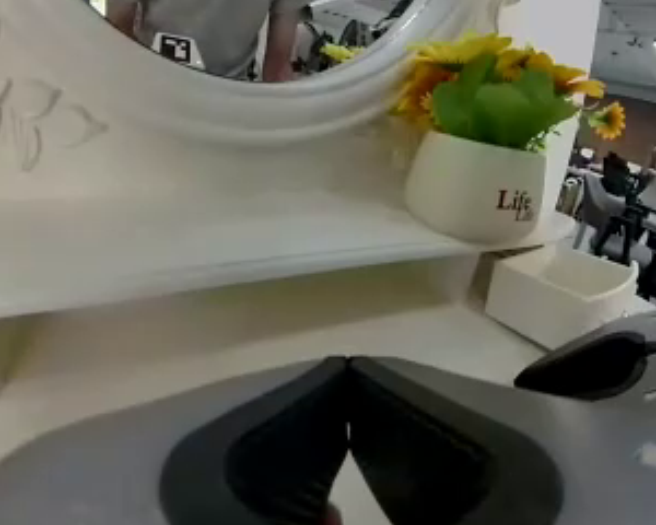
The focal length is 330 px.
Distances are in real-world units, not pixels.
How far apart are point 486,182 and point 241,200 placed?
0.20 m

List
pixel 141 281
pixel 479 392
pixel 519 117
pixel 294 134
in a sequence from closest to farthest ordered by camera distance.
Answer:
1. pixel 479 392
2. pixel 141 281
3. pixel 519 117
4. pixel 294 134

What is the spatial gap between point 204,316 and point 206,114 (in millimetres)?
162

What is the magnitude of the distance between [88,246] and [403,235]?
21.3 centimetres

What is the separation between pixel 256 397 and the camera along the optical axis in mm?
83

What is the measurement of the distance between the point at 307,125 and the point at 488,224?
0.553 feet

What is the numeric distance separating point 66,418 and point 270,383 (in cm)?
17.2

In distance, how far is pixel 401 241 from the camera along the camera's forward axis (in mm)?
235

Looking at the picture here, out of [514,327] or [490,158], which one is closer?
[490,158]

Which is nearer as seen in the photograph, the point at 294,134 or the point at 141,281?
the point at 141,281

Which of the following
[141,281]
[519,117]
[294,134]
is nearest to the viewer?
[141,281]

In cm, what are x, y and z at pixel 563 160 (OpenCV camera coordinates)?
(47.5, -18.9, 55.3)

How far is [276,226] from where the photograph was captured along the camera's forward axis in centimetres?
23.4

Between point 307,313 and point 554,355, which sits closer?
point 554,355

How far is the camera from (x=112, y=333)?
0.770 ft

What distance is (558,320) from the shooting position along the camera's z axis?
25.6 cm

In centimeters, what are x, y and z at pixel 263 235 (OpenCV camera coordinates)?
(-4.3, -1.8, 21.9)

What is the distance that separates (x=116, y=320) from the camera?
0.25 meters

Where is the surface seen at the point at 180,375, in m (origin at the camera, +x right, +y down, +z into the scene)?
(-0.100, 0.079, 0.218)

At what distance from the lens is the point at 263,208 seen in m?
0.26

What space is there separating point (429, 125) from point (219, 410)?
27.7 centimetres

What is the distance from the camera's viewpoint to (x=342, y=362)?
0.11 m

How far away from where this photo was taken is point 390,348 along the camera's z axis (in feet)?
0.89
